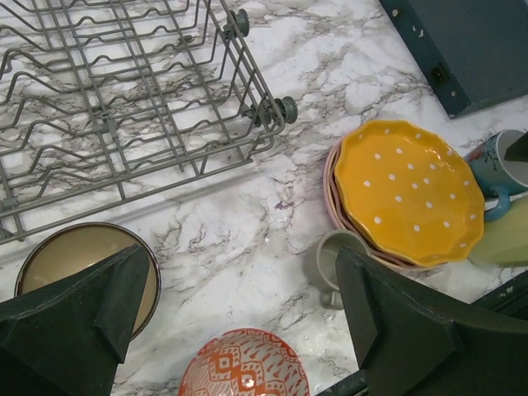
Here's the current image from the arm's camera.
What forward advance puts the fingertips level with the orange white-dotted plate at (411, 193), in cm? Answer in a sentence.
Moving straight along its axis, the tool tip reaches the level of the orange white-dotted plate at (411, 193) after 20.6 cm.
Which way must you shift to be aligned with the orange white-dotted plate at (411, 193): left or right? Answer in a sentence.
With the gripper as reference, the orange white-dotted plate at (411, 193) sits to the right.
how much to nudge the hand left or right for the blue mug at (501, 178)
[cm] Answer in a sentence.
For the fingers to line up with the blue mug at (501, 178), the hand should shift 30.2 cm right.
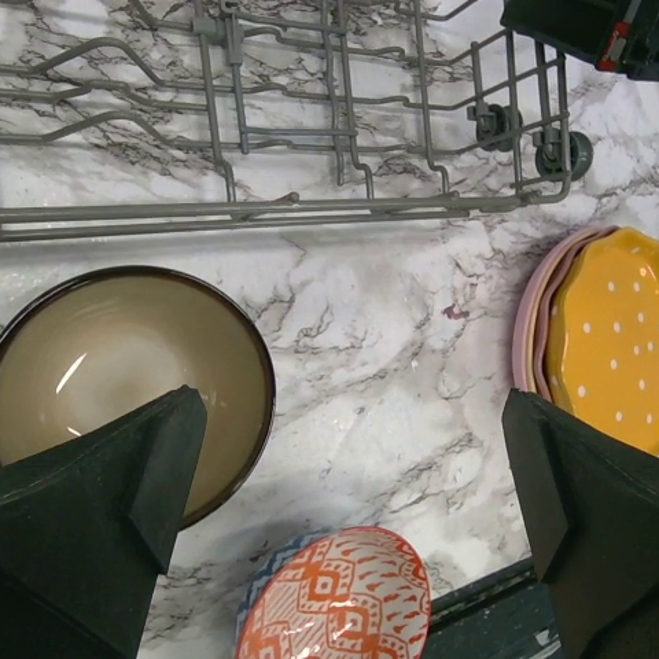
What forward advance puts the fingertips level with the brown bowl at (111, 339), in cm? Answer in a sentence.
Moving straight along its axis, the tool tip reaches the level of the brown bowl at (111, 339) after 8.2 cm.
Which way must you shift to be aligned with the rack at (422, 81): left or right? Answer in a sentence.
With the gripper as reference, the rack at (422, 81) sits to the right.
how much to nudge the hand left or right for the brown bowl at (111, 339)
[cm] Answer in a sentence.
For the fingers to line up with the brown bowl at (111, 339), the hand should shift 12.0 cm left.
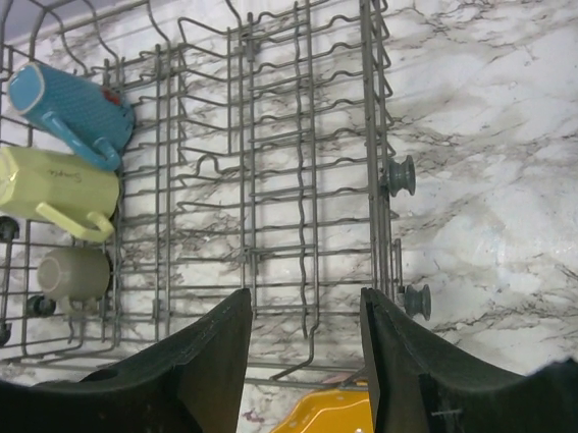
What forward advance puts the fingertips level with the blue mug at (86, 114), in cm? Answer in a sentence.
Moving straight along its axis, the tool tip reaches the level of the blue mug at (86, 114) after 31.0 cm.
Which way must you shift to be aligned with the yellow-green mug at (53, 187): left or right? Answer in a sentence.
With the gripper as reference, the yellow-green mug at (53, 187) sits to the left.
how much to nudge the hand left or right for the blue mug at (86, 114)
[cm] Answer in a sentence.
For the fingers to line up with the blue mug at (86, 114), the hand should shift 25.2 cm left.
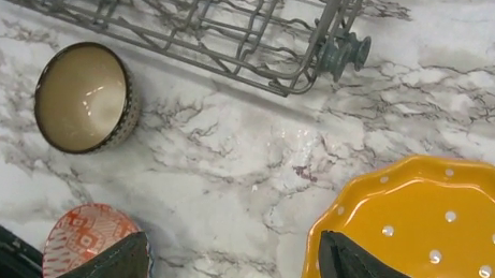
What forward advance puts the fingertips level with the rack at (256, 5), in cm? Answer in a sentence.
Moving straight along its axis, the tool tip reaches the level of the rack at (256, 5) after 33.7 cm.
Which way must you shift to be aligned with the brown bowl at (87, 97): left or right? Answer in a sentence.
With the gripper as reference, the brown bowl at (87, 97) sits to the left.
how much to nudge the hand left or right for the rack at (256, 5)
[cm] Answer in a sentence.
For the fingers to line up with the rack at (256, 5), the hand should shift 1.2 cm right.
